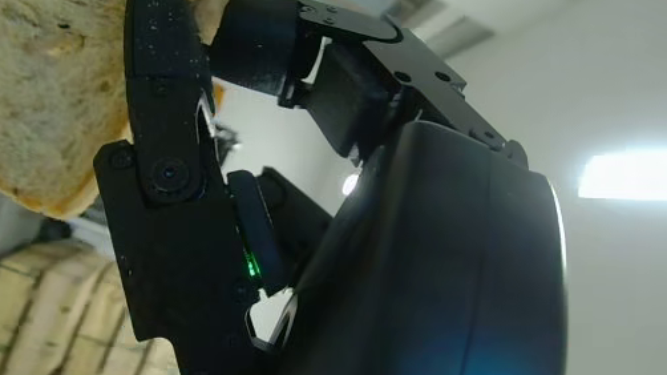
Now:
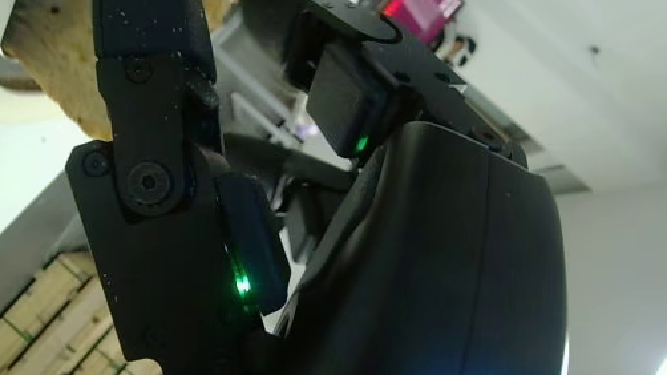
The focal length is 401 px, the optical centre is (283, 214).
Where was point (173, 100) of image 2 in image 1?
on the gripper
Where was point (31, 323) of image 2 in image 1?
[0, 335]
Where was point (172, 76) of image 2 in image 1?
on the gripper
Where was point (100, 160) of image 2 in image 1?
on the gripper
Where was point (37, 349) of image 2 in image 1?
[17, 355]
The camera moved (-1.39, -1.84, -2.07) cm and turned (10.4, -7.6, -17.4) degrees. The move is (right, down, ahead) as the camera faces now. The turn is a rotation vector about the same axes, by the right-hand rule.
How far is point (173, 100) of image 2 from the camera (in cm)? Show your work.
Match in image 1: it moves with the camera, so can't triangulate
Depth ≈ 7.6 cm
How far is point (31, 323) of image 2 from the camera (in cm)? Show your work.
Match in image 1: (0, 335)
Lens distortion: small
With the camera's turn undone = (0, 335) rotated by (-10.4, 7.6, 17.4) degrees = (29, 322)
Disparity in x = 29 − 31 = -2 px, too small to triangulate
Depth ≈ 260.1 cm
